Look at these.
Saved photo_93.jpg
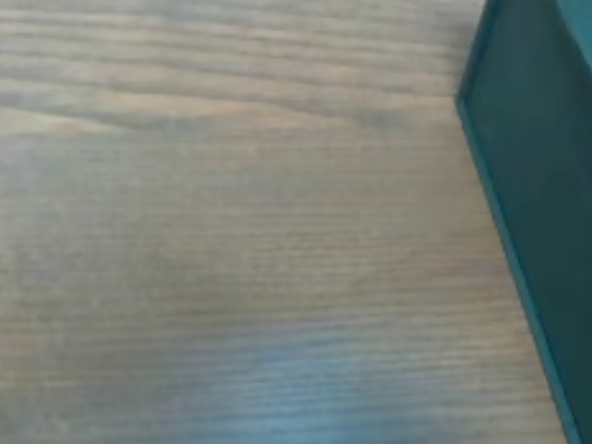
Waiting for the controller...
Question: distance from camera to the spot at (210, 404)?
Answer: 238 mm

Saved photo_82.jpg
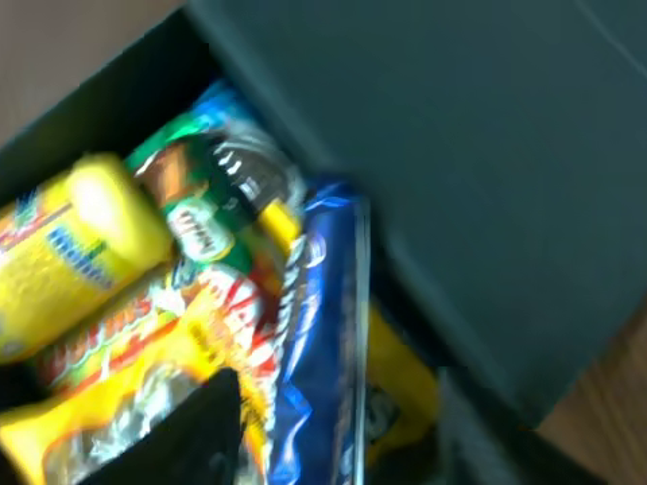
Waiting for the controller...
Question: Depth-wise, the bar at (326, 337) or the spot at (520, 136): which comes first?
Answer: the bar at (326, 337)

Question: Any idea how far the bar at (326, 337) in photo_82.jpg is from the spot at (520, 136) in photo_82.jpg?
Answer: 123 mm

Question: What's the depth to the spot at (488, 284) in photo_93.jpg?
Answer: 278 mm

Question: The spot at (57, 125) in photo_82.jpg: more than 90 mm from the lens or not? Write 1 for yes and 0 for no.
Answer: 1

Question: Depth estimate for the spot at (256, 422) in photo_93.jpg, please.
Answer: 235 mm

